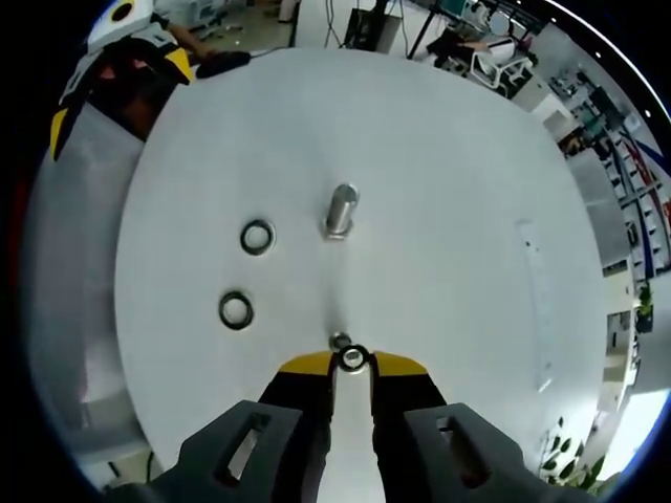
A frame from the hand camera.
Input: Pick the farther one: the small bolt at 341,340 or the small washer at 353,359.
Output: the small bolt
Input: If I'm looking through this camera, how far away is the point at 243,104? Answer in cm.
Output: 24.4 centimeters
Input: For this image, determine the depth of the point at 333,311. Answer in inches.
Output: 7.7 inches
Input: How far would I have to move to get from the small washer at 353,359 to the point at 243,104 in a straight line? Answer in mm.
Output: 342 millimeters
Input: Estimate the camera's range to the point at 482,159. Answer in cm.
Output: 29.6 centimeters
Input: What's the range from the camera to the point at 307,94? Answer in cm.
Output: 26.5 centimeters
